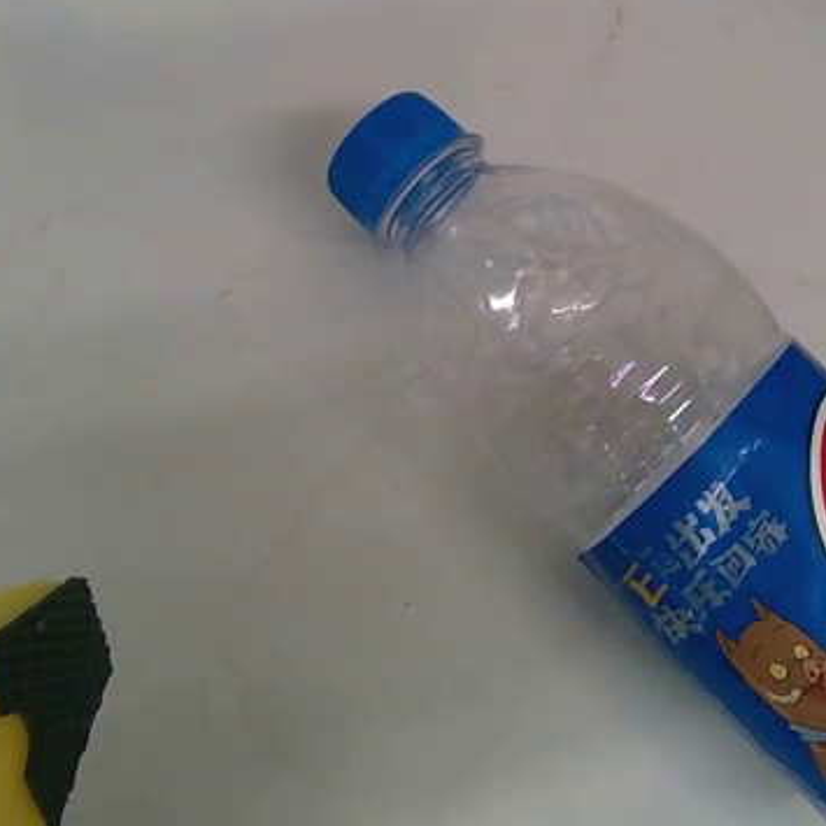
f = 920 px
direction to move the bottle seen at (755, 517) to reach the blue cap seen at (403, 133), left or right: left
the on-screen vertical direction for getting the blue cap seen at (403, 133) to the bottle seen at (755, 517) is down
